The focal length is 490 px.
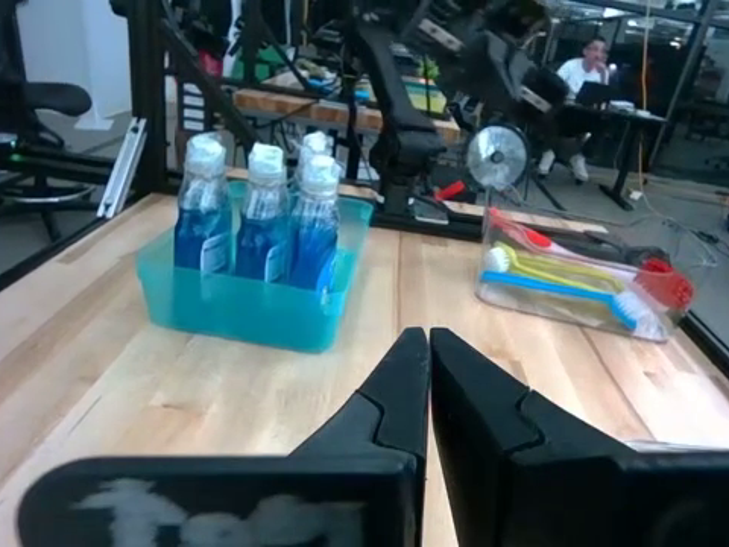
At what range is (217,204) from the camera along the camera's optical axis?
0.414 meters

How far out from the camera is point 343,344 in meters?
0.472

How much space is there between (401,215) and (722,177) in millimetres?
4713

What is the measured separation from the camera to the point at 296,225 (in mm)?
418

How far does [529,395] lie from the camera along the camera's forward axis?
0.074 meters

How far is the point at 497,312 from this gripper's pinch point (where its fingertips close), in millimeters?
473

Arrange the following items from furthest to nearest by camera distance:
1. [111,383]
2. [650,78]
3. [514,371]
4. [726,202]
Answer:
[726,202] > [650,78] > [514,371] > [111,383]

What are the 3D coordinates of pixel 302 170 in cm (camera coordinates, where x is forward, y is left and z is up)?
(41.1, 5.0, 8.4)

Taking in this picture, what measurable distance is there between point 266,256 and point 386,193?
1.160ft

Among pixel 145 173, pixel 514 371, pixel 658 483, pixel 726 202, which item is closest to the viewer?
pixel 658 483

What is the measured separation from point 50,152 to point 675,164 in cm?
482.1

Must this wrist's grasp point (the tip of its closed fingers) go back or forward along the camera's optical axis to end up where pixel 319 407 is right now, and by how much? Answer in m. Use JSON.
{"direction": "forward", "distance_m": 0.284}

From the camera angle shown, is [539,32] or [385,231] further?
[385,231]

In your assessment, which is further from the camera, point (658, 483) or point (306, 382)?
point (306, 382)

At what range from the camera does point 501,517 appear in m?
0.064

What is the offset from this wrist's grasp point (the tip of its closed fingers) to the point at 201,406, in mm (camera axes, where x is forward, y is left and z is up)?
(269, 138, -81)

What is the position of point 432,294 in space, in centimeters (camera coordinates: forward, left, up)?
(58.3, -8.0, -2.4)

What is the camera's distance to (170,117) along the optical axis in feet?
2.498

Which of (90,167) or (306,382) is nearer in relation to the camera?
(306,382)

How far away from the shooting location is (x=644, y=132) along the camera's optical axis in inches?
162.61

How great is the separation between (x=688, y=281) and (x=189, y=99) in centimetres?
72.8

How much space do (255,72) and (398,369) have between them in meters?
1.844

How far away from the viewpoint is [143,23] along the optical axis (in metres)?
0.652

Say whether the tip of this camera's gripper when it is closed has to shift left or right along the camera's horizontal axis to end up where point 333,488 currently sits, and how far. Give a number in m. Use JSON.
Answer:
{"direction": "left", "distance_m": 0.019}

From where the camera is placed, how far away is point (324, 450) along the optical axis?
0.060 metres

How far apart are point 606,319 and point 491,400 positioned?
540 millimetres

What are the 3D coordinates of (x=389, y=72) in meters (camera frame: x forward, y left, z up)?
(0.700, -0.036, 0.285)
